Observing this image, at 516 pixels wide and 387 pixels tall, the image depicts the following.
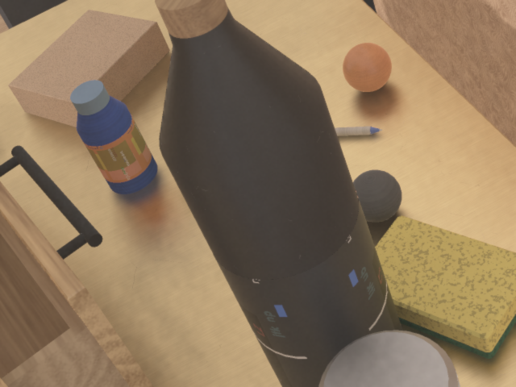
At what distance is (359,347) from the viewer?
1.667ft

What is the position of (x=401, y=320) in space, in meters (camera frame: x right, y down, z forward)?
(0.098, 0.087, 0.642)

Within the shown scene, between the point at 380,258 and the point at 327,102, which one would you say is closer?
the point at 380,258

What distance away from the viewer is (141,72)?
3.123 ft

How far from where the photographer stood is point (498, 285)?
61.4 centimetres

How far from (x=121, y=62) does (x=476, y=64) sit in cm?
39.7

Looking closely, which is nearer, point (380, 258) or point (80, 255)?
point (380, 258)

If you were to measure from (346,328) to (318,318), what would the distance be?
22mm

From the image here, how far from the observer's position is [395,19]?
124.4cm

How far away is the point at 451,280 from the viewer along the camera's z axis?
0.628 m

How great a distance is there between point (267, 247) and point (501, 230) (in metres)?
0.260

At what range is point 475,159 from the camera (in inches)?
28.90

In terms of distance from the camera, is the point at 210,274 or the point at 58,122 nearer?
the point at 210,274

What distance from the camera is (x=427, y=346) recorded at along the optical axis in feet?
1.624

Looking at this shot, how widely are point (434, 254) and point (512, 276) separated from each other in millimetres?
57

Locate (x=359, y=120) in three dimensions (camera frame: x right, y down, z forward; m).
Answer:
(0.088, -0.063, 0.808)

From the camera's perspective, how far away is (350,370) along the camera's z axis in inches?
19.66

